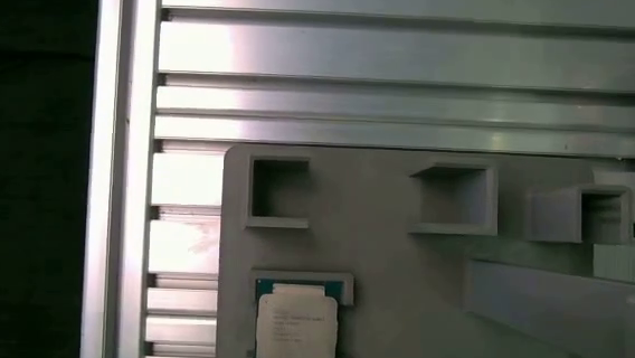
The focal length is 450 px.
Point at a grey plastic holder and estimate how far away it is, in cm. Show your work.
Location: (606, 224)
Edge pixels: (579, 185), (579, 242)
Apparent size = 242 − 185 = 57 px
Actual size ≈ 2.8 cm
Depth = focal length × actual size ÷ apparent size = 450 × 2.8 ÷ 57 = 22.1 cm
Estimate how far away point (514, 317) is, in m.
0.205
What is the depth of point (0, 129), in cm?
109.8
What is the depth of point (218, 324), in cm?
25.3
